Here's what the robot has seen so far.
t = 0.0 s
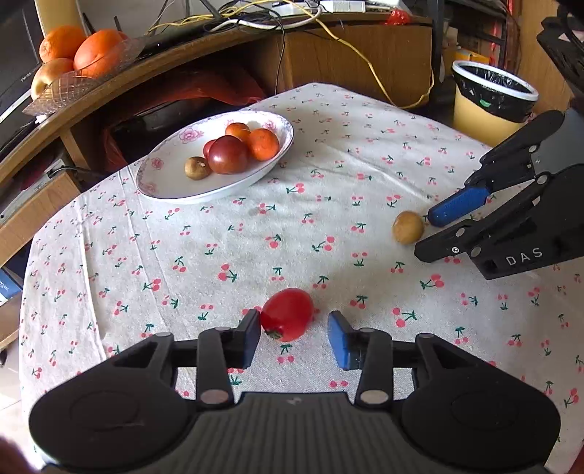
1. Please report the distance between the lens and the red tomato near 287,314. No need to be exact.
14 centimeters
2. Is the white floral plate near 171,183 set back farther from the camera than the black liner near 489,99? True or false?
False
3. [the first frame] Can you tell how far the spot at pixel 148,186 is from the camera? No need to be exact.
26 centimeters
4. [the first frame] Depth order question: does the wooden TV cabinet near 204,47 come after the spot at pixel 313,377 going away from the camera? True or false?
True
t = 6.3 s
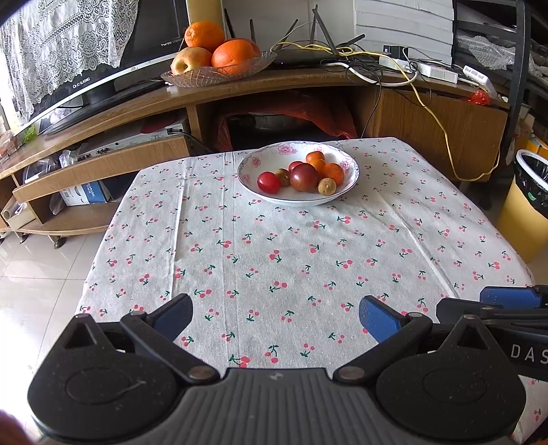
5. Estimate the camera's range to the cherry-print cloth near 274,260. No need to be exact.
29 centimeters
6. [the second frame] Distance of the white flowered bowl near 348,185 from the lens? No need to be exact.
34 centimeters
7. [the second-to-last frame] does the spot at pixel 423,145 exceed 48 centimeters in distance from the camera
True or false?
False
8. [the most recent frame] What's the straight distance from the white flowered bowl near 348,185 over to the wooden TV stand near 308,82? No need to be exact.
25 centimeters
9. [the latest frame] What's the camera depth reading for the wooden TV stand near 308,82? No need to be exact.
43 centimeters
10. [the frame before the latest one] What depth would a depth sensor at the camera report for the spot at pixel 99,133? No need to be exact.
36 centimeters
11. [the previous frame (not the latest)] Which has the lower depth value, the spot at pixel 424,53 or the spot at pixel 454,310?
The spot at pixel 454,310
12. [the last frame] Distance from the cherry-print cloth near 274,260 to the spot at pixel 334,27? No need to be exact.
79 centimeters
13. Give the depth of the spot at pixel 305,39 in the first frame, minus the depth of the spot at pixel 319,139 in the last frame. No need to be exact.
-17 centimeters
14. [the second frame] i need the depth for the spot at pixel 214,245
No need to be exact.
31 centimeters
